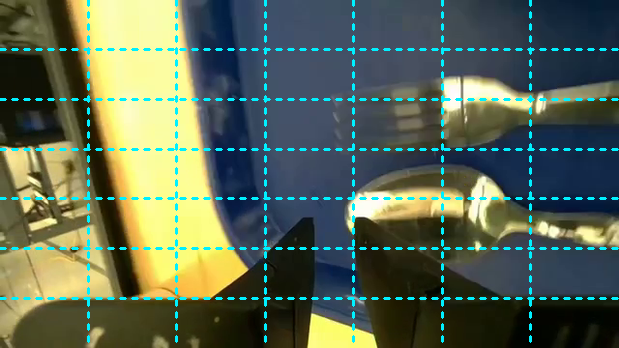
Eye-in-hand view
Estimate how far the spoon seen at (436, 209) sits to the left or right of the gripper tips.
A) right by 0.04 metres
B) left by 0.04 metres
A
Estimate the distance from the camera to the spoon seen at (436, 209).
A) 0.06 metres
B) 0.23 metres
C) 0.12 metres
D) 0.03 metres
C
